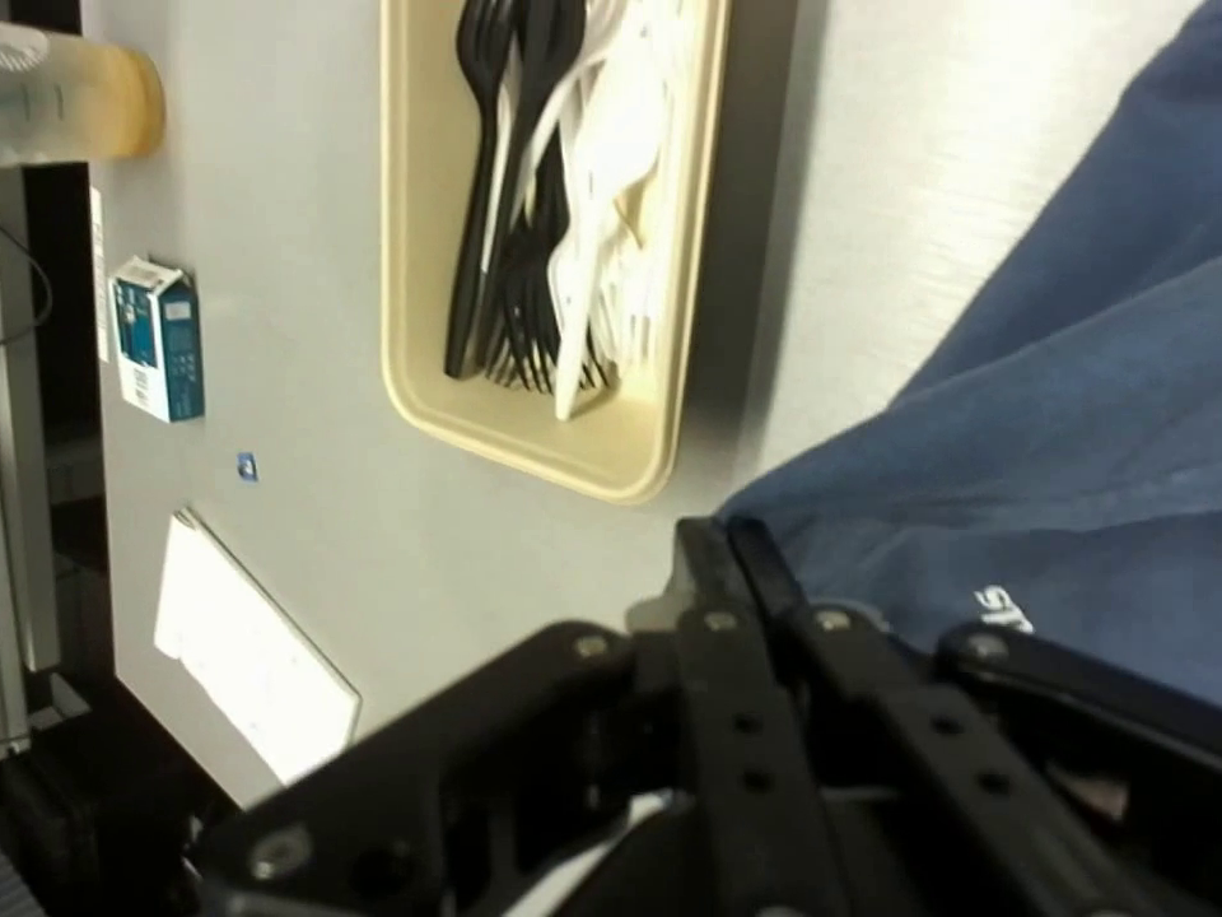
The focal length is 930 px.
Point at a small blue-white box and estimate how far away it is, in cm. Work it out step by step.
Location: (159, 336)
Endpoints: (149, 260), (164, 420)
Span in the image = sqrt((164 - 149)^2 + (420 - 260)^2) = 161 px
Actual span ≈ 10.3 cm
Distance = focal length * actual span / span in the image = 930 * 10.3 / 161 = 59.5 cm
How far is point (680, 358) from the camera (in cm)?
32.7
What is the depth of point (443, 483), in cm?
49.2
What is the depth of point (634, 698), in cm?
12.1
